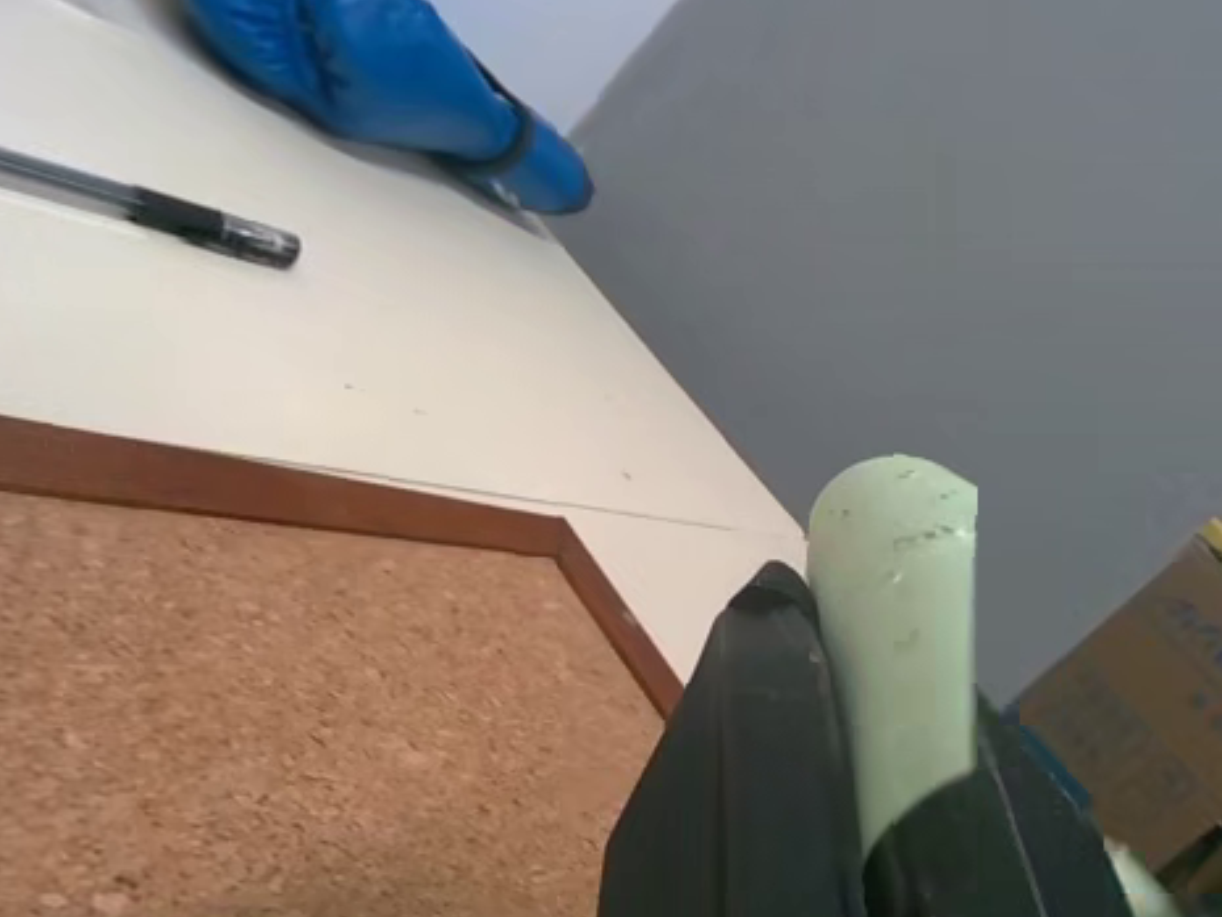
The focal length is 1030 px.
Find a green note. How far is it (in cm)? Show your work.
Location: (897, 592)
Edge pixels: (829, 654), (973, 654)
Apparent size = 973 − 829 = 144 px
True size ≈ 1.0 cm
Depth = focal length × true size / apparent size = 1030 × 1.0 / 144 = 7.2 cm
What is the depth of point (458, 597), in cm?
25.8
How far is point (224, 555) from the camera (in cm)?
20.5
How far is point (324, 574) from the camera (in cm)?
22.5
